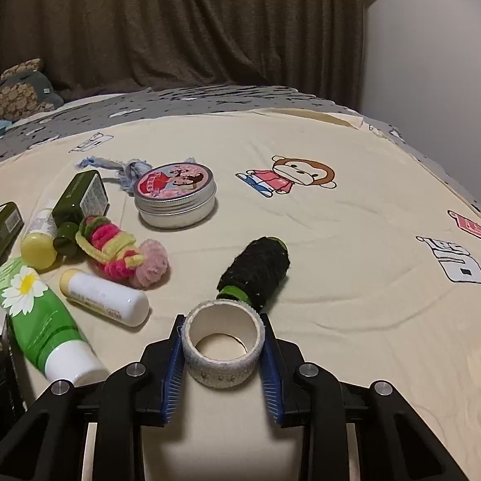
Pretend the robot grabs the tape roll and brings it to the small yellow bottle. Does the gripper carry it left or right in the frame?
Left
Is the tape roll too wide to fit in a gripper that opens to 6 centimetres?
No
